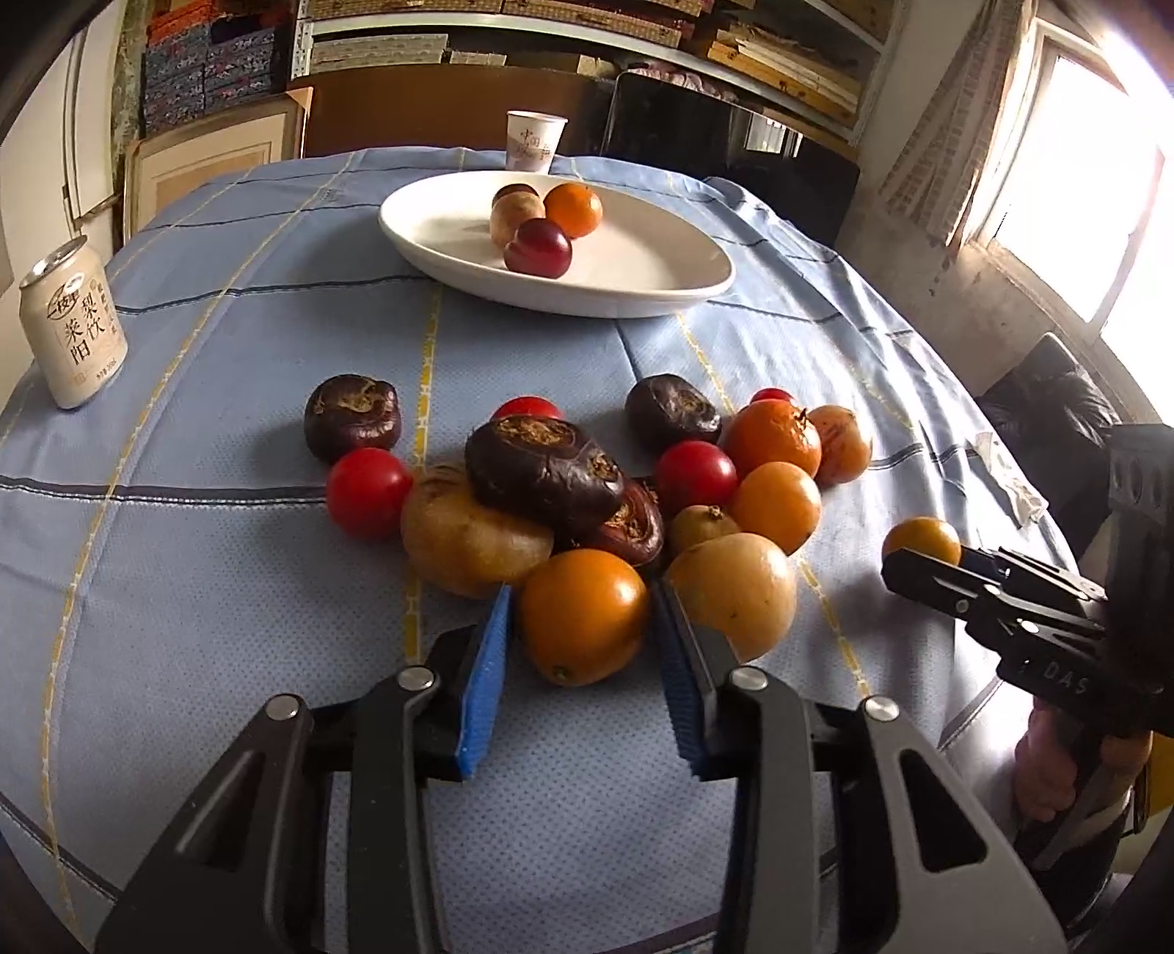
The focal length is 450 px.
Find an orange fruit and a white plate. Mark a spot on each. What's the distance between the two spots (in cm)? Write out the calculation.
Orange fruit: pixel (585, 604), depth ~ 11.1 cm
White plate: pixel (646, 263), depth ~ 32.7 cm
Difference in the image plane ~ 21.2 cm
Depth difference = 32.7 - 11.1 = 21.6 cm
Straight-line distance = sqrt(difference in the image plane**2 + depth difference**2) = sqrt(21.2**2 + 21.6**2) = 30.3 cm
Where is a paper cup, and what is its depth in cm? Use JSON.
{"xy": [532, 133], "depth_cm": 40.8}
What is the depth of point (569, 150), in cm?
107.7
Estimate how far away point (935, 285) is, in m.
1.08
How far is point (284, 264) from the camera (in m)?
0.25
